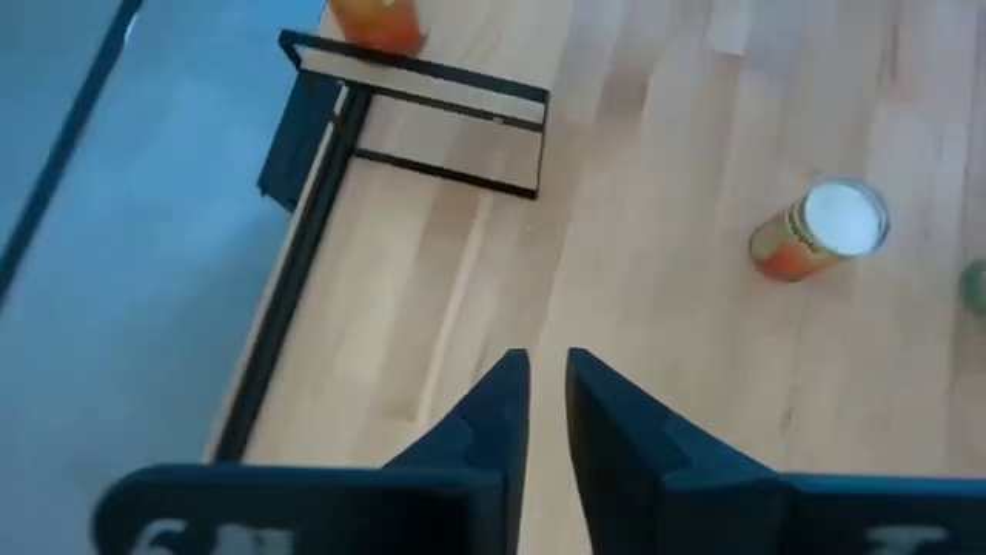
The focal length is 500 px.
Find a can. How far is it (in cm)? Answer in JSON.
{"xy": [829, 230], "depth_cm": 39.7}
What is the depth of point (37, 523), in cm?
124.4
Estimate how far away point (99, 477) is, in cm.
126.3
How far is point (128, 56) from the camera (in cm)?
154.1
